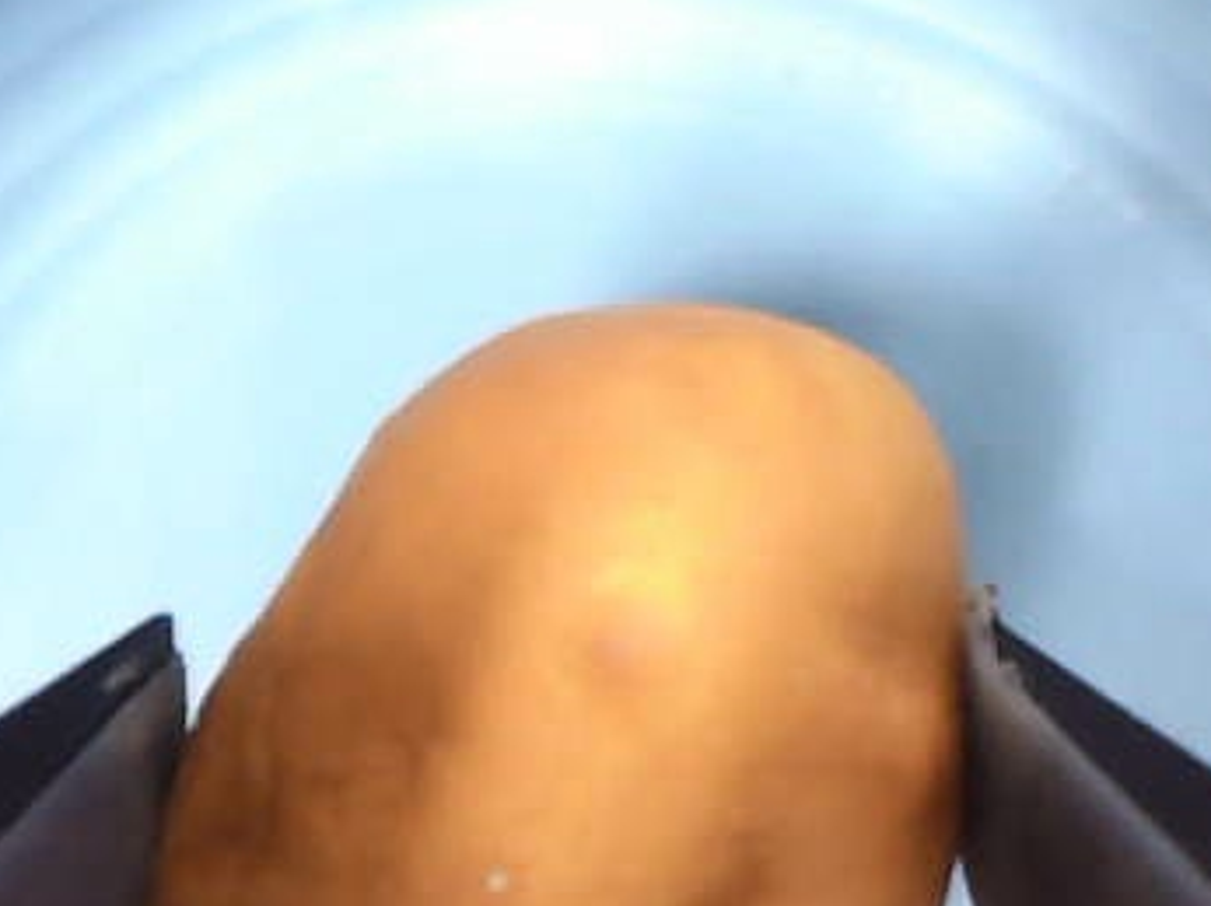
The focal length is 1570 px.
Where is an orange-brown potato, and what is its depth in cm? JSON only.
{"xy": [572, 760], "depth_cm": 9.6}
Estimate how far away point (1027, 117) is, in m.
0.16
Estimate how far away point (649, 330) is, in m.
0.12
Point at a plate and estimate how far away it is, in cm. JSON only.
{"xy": [19, 369], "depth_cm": 17.2}
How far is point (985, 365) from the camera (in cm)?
16.4
